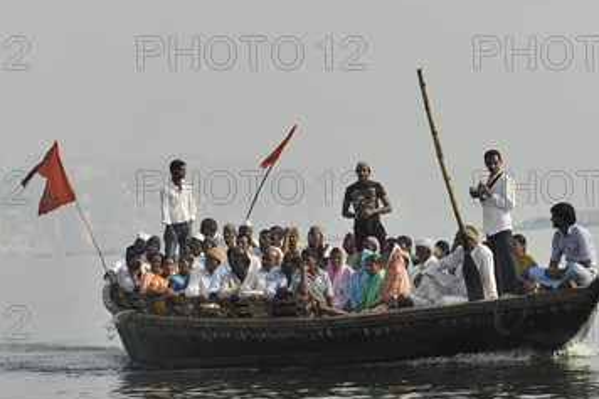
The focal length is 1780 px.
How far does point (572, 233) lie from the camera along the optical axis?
24.8 m

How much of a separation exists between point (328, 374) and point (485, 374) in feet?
8.22

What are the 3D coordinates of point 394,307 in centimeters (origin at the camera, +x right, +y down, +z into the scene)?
(139, 158, 2599)

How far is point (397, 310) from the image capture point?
2561cm

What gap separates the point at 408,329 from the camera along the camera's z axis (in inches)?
1019

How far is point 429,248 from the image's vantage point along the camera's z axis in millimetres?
26161

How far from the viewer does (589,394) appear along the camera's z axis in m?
23.7

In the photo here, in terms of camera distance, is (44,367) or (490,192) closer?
(490,192)

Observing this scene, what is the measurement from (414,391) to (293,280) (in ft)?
10.7

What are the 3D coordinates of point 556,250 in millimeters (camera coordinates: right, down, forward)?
(3650, 718, 25269)

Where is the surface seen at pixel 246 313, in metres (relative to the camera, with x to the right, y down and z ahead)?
(-0.81, 1.74, 27.05)

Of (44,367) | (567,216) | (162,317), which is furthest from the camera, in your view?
(44,367)

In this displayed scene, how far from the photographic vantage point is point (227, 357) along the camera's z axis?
1101 inches

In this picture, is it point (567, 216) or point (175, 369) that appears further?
point (175, 369)

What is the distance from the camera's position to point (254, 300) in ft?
87.7

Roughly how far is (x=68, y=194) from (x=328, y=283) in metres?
6.84

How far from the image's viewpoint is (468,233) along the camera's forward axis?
81.5ft

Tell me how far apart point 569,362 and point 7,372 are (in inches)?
453

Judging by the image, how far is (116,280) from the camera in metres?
31.3

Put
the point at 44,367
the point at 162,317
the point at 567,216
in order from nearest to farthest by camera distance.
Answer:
the point at 567,216 < the point at 162,317 < the point at 44,367

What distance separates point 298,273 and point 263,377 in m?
1.76

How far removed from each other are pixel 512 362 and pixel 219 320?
4.57 m
